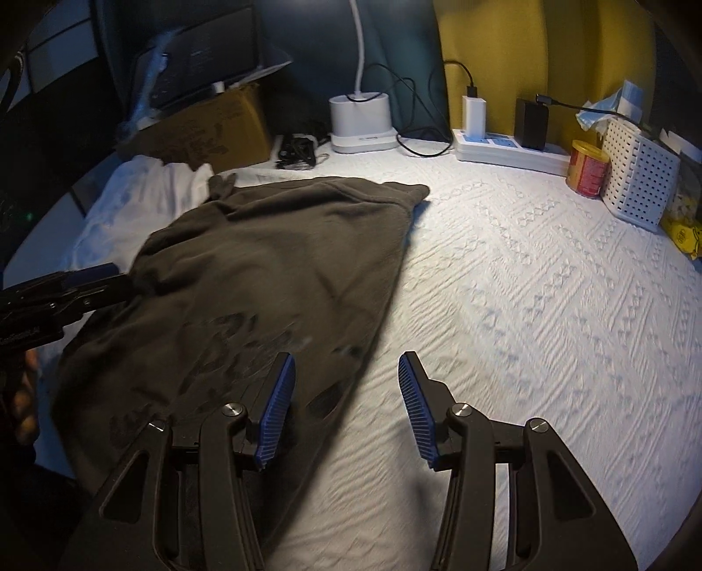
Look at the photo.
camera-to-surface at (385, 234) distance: 189 millimetres
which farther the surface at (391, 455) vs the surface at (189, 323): the surface at (189, 323)
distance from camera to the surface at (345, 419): 130 millimetres
